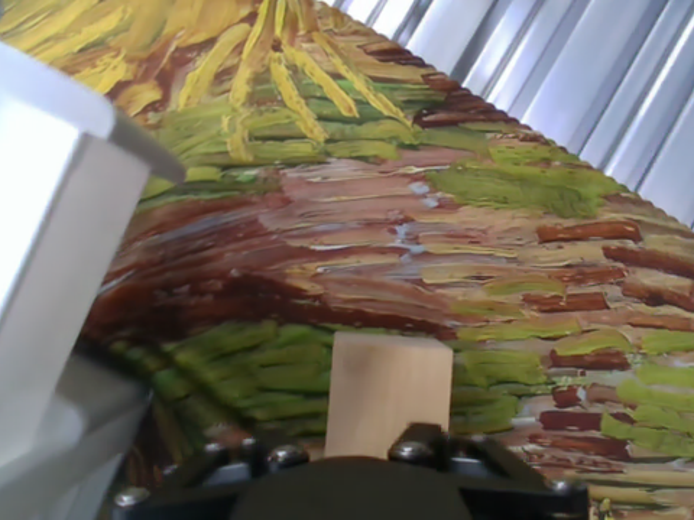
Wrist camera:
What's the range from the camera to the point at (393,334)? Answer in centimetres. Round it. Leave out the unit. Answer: 37
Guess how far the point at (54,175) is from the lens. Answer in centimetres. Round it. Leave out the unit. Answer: 19
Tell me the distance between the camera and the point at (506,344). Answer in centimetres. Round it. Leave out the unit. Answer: 37
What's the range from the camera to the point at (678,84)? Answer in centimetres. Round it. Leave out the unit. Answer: 38
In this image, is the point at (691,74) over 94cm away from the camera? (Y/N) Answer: N
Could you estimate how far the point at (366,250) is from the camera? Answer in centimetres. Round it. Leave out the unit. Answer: 38
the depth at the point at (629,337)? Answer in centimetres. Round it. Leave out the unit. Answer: 37
